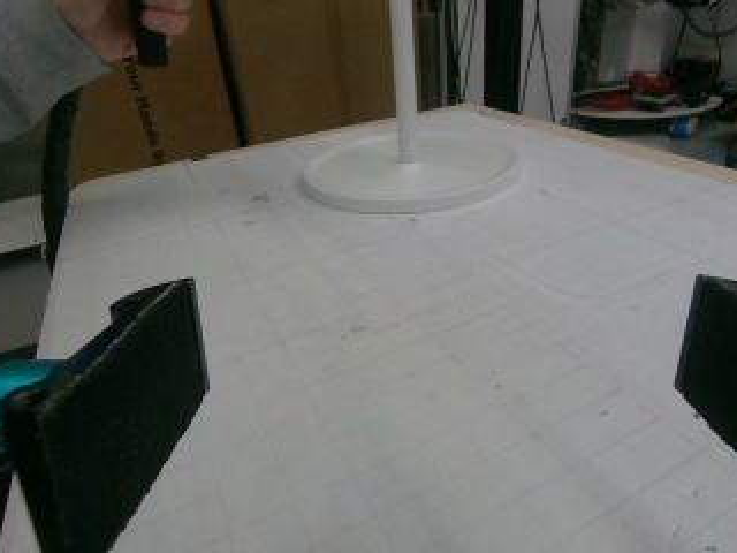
- what is distance between the spot at pixel (190, 270) and the spot at pixel (249, 441)
Options: 0.379 m | 0.181 m
- 0.181 m
- Work out how far the spot at pixel (263, 461) is from the spot at pixel (318, 155).
Options: 0.387 m | 0.655 m
- 0.387 m
- Depth-wise, which is further back, the spot at pixel (563, 521) or the spot at pixel (346, 411)?
Options: the spot at pixel (346, 411) | the spot at pixel (563, 521)
- the spot at pixel (346, 411)
- Please report the distance between the lens and the spot at pixel (263, 461).
Options: 0.127 m | 0.325 m | 0.203 m | 0.079 m
- 0.203 m
